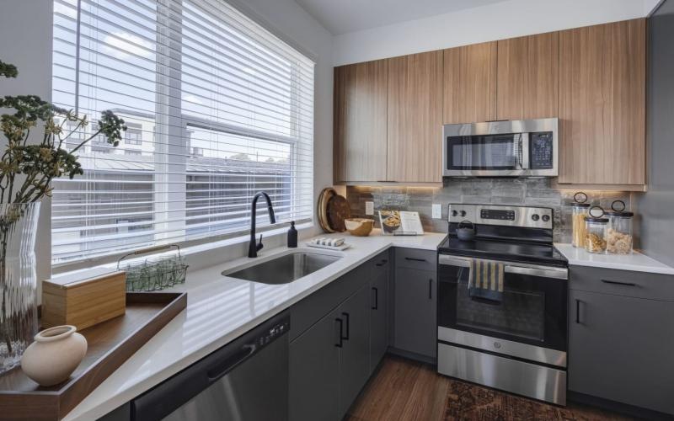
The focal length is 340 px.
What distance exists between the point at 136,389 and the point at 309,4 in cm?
263

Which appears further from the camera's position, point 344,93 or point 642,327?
point 344,93

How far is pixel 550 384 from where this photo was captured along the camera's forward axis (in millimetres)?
2025

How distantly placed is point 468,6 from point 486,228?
170 centimetres

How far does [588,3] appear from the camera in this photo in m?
2.21

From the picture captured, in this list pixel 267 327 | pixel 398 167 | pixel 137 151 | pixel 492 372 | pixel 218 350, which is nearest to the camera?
pixel 218 350

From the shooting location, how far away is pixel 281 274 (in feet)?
6.98

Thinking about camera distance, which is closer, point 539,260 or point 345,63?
point 539,260

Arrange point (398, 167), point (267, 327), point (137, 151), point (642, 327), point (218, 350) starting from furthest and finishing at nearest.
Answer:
1. point (398, 167)
2. point (642, 327)
3. point (137, 151)
4. point (267, 327)
5. point (218, 350)

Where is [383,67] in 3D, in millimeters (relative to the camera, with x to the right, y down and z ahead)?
(394, -1204, 2826)

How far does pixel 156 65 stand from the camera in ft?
5.04

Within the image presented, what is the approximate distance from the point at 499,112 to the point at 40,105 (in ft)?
8.28

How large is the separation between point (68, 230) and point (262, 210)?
115 centimetres

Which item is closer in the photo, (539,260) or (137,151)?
(137,151)

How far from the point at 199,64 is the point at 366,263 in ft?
4.77

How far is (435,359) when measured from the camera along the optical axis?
7.77 ft

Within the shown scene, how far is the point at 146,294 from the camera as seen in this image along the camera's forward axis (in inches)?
44.8

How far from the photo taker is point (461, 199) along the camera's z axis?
2.79m

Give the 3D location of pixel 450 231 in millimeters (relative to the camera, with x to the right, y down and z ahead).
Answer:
(936, 177, 2768)

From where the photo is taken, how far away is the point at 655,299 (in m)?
1.80

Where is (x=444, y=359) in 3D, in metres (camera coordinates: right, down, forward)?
(0.74, 1.03, 2.31)

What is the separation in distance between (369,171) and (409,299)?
3.67ft

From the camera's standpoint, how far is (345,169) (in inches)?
119
